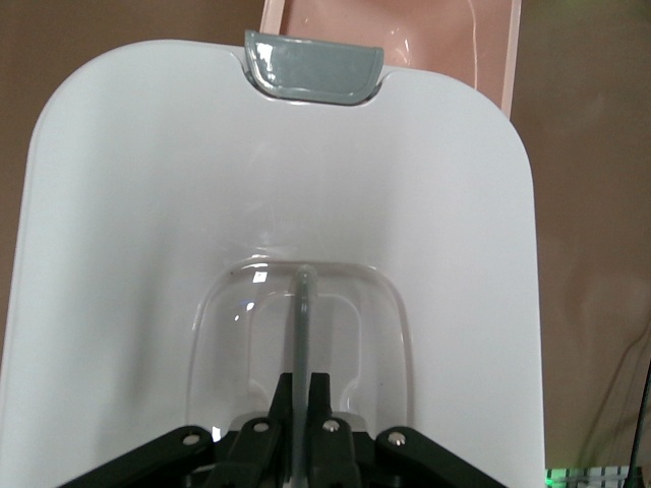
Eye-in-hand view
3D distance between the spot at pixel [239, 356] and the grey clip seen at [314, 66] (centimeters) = 13
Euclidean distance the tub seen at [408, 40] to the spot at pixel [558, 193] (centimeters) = 33
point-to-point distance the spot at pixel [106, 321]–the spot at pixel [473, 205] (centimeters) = 17
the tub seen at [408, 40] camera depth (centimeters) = 45
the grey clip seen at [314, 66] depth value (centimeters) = 18
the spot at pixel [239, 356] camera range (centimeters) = 17
